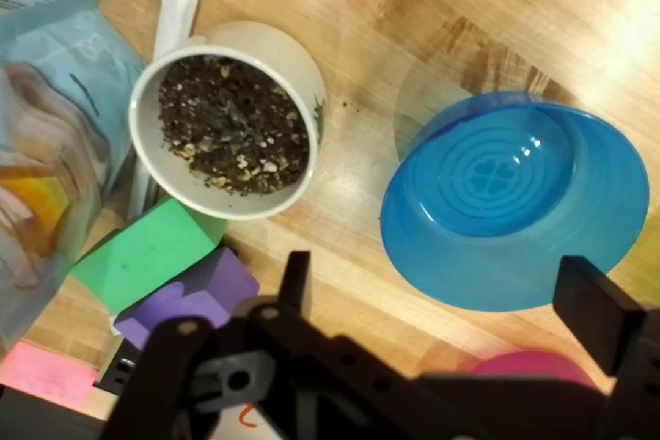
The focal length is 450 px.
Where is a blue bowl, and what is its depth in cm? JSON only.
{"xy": [511, 263], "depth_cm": 27.3}
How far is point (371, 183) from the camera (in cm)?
26.0
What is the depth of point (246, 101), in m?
0.198
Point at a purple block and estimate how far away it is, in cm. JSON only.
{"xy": [190, 294], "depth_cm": 25.2}
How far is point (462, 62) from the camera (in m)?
0.215
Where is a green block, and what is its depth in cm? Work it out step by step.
Location: (148, 253)
Edges: (132, 222), (171, 278)
Size in the image = √((171 − 132)² + (278 − 222)²) = 68 px
Physical size ≈ 3.9 cm
Distance from the camera = focal length × physical size ÷ size in the image = 450 × 3.9 ÷ 68 = 25.8 cm
